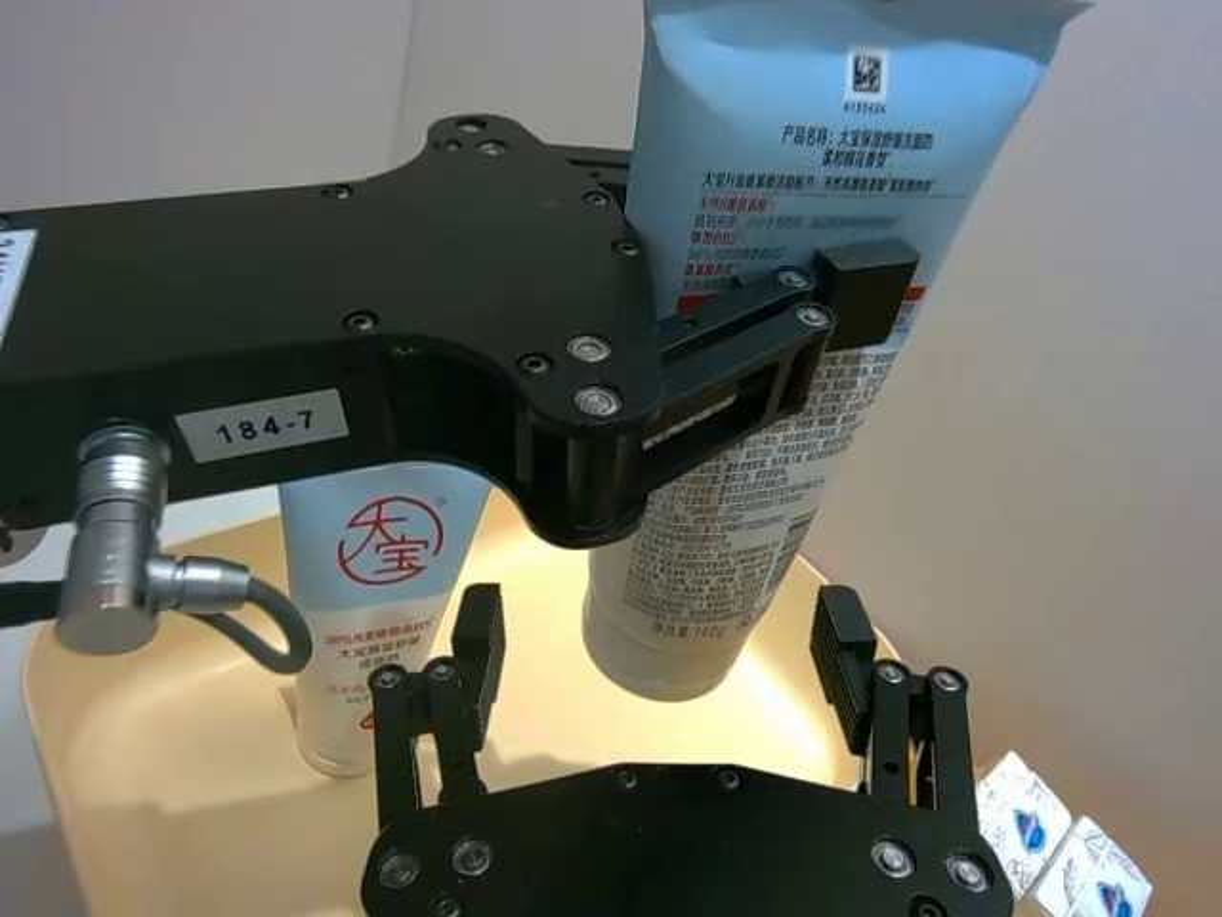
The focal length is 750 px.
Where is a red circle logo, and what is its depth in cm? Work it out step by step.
Position in the image: (388, 545)
Edge pixels: (340, 541), (442, 541)
Size in pixels = 442 - 340 = 102 px
True size ≈ 3.6 cm
Depth = focal length * true size / size in pixels = 750 * 3.6 / 102 = 26.5 cm
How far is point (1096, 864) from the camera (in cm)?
29.9
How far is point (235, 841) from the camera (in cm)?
30.8
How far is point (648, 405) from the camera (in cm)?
10.2
